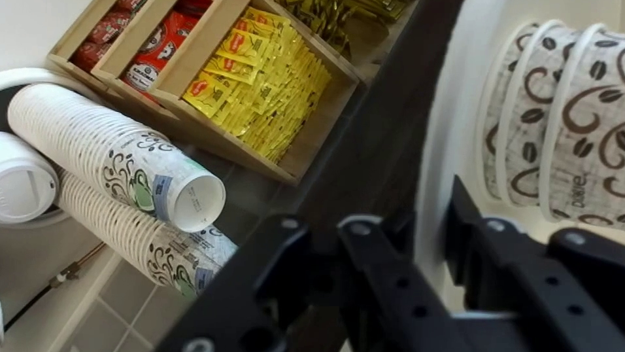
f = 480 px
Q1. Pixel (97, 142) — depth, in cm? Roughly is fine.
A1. Looking through the camera, pixel (97, 142) is about 52 cm away.

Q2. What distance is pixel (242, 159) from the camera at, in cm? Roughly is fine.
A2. In camera coordinates, pixel (242, 159) has a depth of 61 cm.

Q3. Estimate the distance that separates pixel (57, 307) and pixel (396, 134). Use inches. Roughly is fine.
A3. The distance from pixel (57, 307) to pixel (396, 134) is 26 in.

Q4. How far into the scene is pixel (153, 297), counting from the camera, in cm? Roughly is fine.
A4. Looking through the camera, pixel (153, 297) is about 69 cm away.

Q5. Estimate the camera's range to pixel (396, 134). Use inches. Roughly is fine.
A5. The distance from the camera to pixel (396, 134) is 9 in.

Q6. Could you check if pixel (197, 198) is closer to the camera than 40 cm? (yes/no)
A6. no

